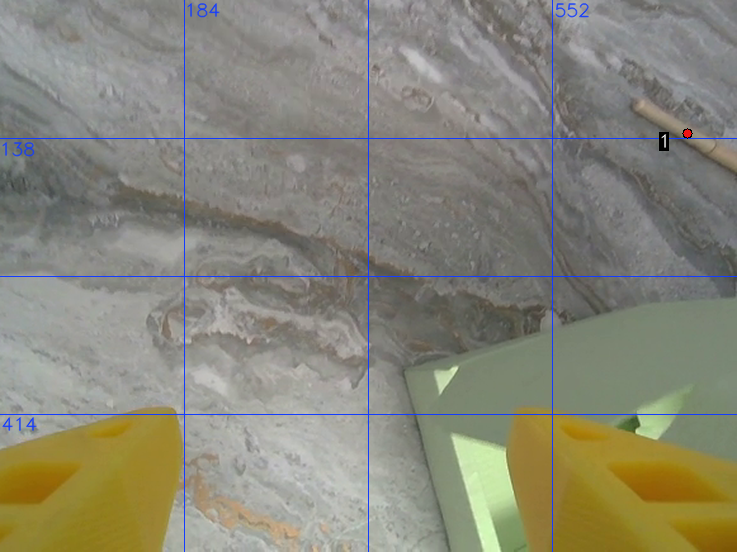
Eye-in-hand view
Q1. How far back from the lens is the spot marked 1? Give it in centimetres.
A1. Roughly 38.9 cm from the viewpoint.

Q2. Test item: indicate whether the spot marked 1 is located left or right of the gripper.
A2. Confirmed: right.

